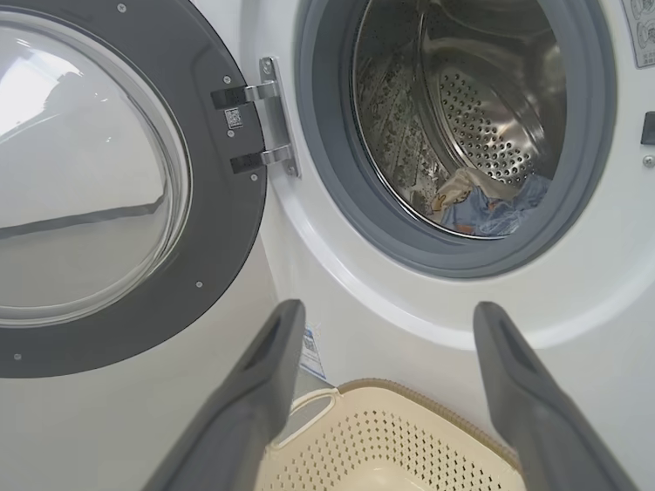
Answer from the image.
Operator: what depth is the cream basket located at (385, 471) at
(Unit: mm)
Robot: 581mm
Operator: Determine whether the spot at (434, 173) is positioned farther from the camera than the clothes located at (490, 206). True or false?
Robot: true
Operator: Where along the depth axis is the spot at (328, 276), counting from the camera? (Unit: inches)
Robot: 22.9in
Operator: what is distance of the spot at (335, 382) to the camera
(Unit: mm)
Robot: 704mm
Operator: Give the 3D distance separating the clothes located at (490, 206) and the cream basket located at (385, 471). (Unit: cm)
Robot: 40.8cm
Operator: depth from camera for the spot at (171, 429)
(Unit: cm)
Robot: 74.2cm
